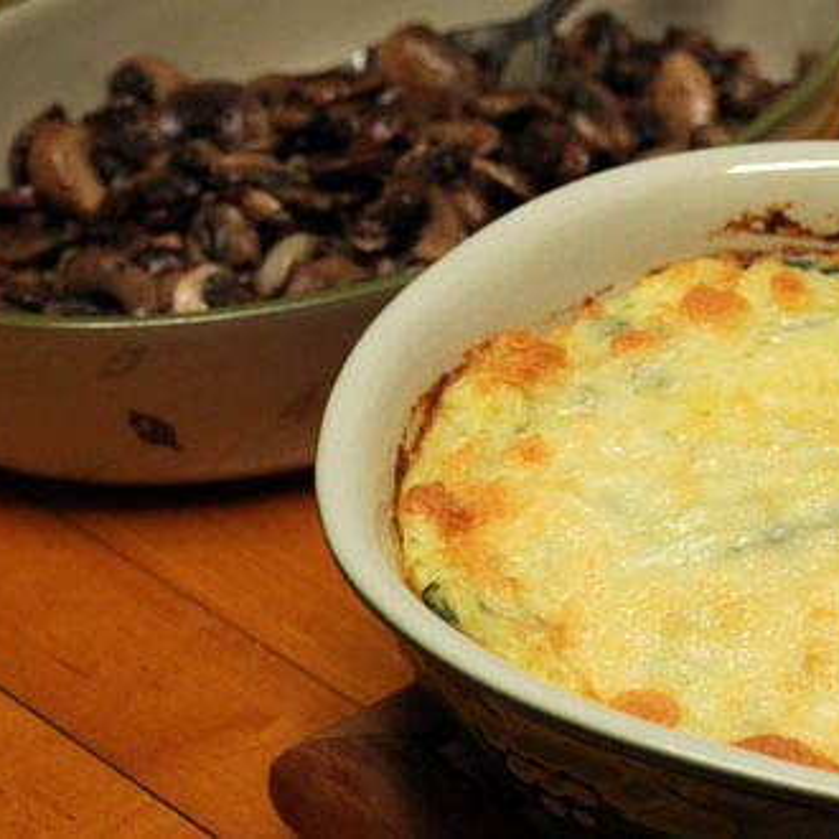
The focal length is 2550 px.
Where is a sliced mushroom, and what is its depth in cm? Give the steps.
Position in the image: (428, 64)
Endpoints: (380, 44), (474, 90)
Size in the image = √((474 − 380)² + (90 − 44)²) = 105 px
Real size ≈ 3.0 cm
Depth = focal length × real size ÷ size in the image = 2550 × 3.0 ÷ 105 = 72.9 cm
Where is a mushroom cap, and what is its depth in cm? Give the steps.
Position in the image: (64, 169)
Endpoints: (44, 123), (87, 217)
Size in the image = √((87 − 44)² + (217 − 123)²) = 103 px
Real size ≈ 2.8 cm
Depth = focal length × real size ÷ size in the image = 2550 × 2.8 ÷ 103 = 69.3 cm
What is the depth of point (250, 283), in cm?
66.0
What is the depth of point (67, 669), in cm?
59.7
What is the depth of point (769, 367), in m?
0.558
